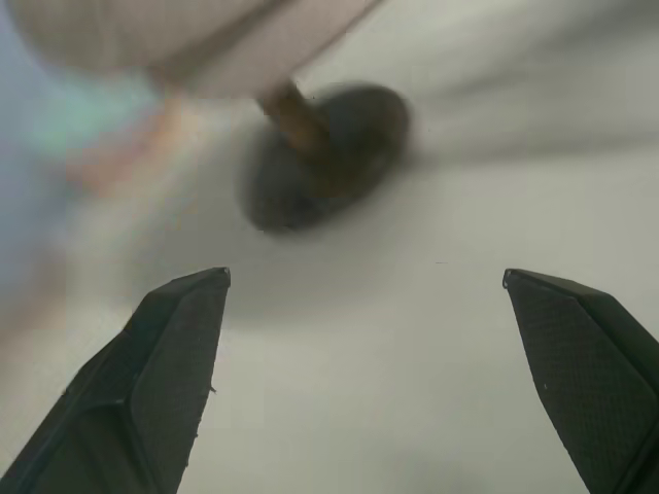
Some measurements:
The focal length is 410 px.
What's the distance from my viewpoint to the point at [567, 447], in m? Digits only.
0.078
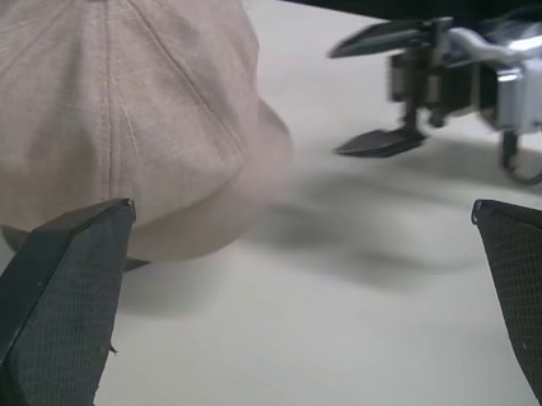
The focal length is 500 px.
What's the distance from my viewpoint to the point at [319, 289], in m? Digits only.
0.352
